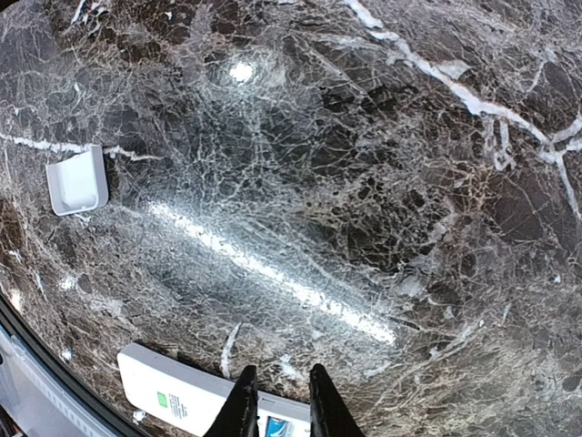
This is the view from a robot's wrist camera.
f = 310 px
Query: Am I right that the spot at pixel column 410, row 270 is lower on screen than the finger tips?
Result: no
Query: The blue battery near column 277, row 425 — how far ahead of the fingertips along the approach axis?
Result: about 2.5 centimeters
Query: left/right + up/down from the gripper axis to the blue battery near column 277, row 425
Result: left 0.3 centimeters, then down 8.6 centimeters
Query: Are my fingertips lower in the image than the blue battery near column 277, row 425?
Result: no
